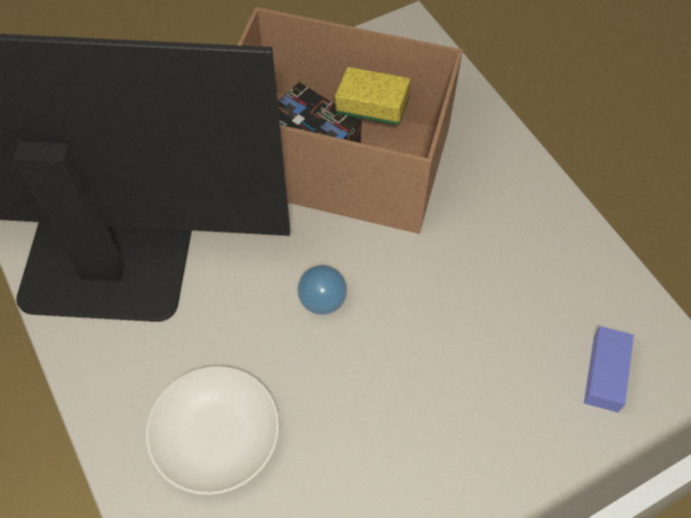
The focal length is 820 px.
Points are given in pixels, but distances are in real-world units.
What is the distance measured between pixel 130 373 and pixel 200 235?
0.223 m

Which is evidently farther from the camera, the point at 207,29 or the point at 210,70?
the point at 207,29

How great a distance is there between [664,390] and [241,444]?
1.787 ft

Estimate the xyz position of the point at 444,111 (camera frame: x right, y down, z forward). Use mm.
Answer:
(129, -192, 1070)

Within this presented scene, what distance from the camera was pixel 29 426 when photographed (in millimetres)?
1836

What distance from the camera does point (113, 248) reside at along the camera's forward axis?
1.083 m

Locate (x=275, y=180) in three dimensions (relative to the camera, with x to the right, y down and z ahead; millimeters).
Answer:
(-80, -90, 942)

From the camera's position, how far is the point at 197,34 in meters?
2.445

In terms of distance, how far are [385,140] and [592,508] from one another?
601 millimetres

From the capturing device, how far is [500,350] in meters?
1.085

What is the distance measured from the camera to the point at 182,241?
1156 millimetres

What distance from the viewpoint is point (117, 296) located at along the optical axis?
1.112 meters

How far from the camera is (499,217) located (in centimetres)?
119.0

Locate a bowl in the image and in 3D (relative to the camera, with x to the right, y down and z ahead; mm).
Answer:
(212, 430), at (-166, 214, 1024)

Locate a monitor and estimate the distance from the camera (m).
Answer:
[133,165], 0.932 m

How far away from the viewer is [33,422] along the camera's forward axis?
184.0 centimetres

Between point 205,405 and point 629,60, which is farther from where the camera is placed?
point 629,60

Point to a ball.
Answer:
[322, 289]

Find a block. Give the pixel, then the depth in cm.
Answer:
[609, 369], 103.9 cm

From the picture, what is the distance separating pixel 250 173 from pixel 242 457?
1.143 feet
